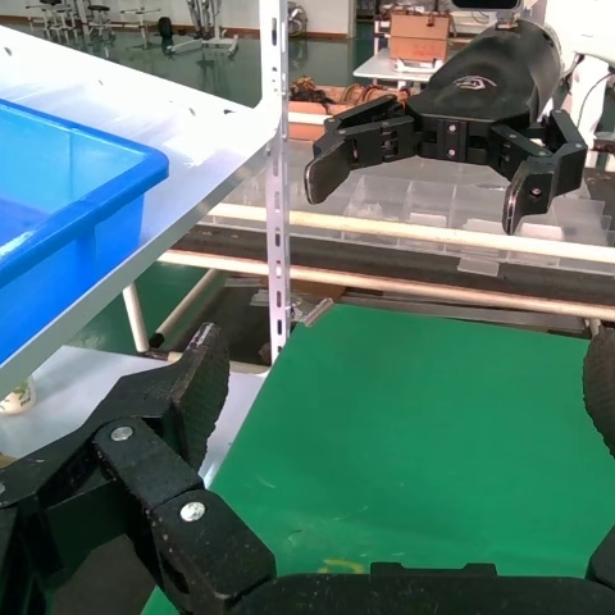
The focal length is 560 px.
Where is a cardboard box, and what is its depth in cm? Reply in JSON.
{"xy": [417, 31], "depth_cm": 290.5}
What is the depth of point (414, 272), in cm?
103.9
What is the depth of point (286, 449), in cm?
60.4
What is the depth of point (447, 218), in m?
1.142
